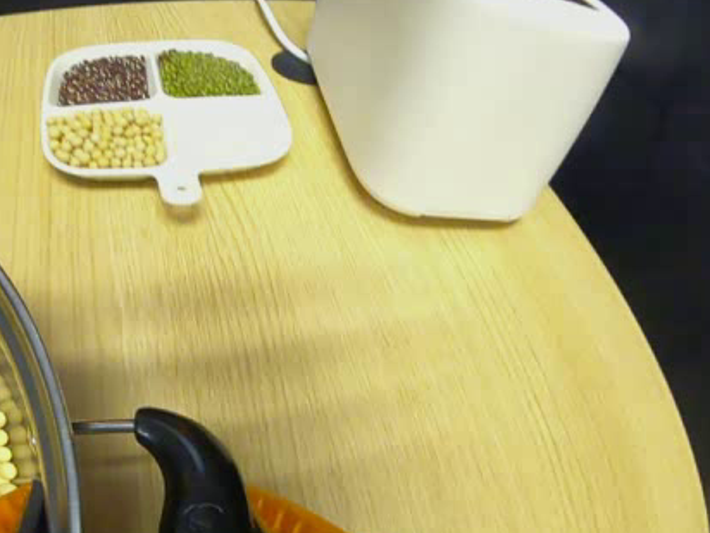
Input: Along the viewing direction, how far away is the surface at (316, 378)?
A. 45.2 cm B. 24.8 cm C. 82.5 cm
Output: B. 24.8 cm
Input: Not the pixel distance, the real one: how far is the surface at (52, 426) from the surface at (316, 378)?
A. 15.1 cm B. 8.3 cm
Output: A. 15.1 cm
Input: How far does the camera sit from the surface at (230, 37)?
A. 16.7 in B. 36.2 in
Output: A. 16.7 in
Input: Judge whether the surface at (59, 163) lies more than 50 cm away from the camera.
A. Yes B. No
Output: B. No
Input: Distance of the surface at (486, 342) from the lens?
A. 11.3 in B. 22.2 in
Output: A. 11.3 in
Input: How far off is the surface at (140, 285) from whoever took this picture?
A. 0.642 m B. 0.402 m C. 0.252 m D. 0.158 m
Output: C. 0.252 m
